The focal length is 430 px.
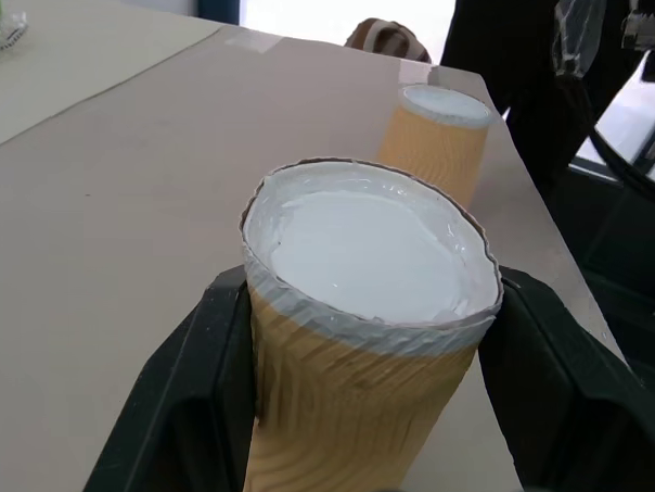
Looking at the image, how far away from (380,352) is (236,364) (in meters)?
0.022

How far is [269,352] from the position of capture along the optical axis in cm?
7.3

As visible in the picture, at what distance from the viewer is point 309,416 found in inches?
2.95

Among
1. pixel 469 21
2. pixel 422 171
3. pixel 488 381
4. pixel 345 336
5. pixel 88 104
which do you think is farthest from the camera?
pixel 469 21

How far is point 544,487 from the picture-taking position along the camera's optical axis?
6.7cm

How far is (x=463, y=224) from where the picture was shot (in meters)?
0.098

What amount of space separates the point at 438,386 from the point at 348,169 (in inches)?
2.20

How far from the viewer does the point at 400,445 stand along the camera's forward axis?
8.3cm

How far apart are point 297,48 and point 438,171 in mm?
466

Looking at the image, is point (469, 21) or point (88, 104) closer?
point (88, 104)

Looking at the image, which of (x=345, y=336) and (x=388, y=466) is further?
(x=388, y=466)

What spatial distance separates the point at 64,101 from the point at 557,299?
40.4 centimetres

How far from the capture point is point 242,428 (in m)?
0.069

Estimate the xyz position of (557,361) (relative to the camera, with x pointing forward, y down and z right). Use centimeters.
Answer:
(6.3, 1.7, 3.4)

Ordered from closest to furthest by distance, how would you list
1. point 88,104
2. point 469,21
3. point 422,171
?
point 422,171 → point 88,104 → point 469,21

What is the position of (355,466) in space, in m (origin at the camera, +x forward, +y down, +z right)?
(0.082, 0.043, 0.005)

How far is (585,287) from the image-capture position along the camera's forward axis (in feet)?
0.850

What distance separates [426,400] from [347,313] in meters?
0.026

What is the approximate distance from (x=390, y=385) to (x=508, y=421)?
0.025 m

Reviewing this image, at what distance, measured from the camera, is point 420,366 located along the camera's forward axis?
68 millimetres

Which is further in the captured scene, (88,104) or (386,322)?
(88,104)

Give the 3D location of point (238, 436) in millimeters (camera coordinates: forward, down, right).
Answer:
(65, 29, -14)

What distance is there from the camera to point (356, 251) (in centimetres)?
8.6
